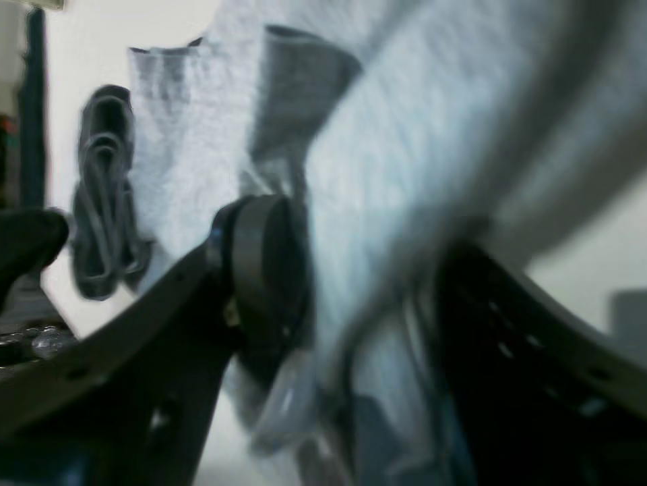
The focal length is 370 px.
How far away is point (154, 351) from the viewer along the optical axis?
65 millimetres

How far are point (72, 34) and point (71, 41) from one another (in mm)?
11

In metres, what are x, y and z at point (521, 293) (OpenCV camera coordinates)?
(0.039, 0.010, 0.069)

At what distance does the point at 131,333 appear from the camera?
0.218 feet

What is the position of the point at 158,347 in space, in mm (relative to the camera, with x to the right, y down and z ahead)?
(-28, 18, 66)

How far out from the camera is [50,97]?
589mm

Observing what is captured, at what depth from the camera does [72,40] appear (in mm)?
465

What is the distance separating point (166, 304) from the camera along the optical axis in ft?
0.25

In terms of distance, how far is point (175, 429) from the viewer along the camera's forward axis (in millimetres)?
72

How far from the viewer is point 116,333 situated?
0.07 m

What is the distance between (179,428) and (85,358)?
23 mm

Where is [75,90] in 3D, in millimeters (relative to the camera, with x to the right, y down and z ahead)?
(-286, -177, 458)

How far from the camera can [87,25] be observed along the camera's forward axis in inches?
16.07

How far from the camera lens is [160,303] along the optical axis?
75 mm
